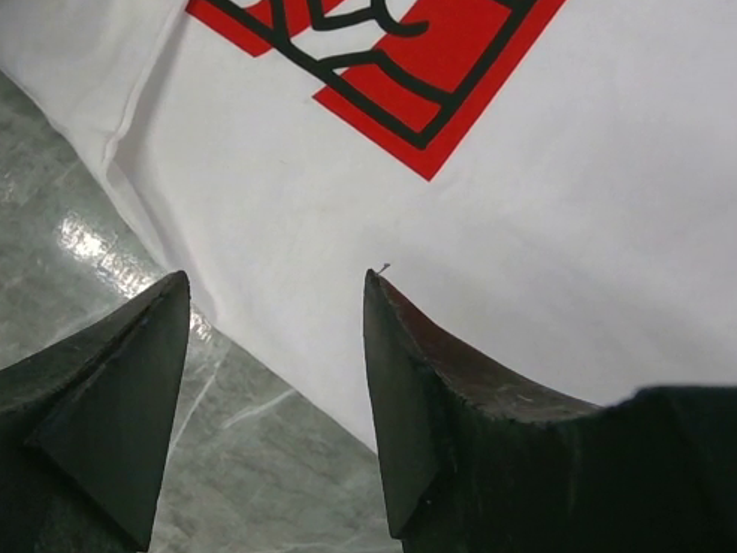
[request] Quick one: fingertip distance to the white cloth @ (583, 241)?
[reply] Roughly 18.1 centimeters.
